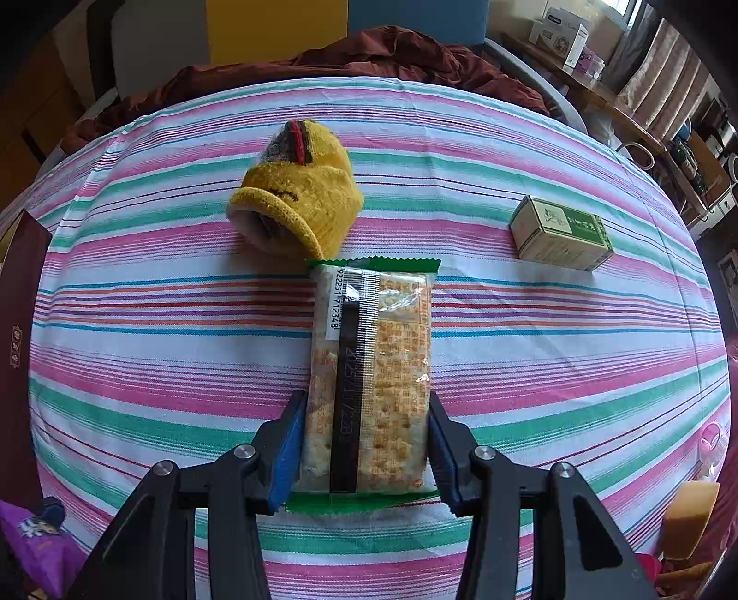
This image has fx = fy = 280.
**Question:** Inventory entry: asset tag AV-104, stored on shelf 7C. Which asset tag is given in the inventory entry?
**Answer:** AV-104

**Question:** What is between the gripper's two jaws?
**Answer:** A clear packet of crackers

**Question:** How distant is the small green box at pixel (560, 233) from the cracker packet at pixel (373, 374)? No need to be exact. Spell it out.
**Answer:** one hundred thirty-one millimetres

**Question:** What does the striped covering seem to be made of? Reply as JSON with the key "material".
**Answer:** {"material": "fabric"}

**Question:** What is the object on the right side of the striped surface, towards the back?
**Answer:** A small green and cream box

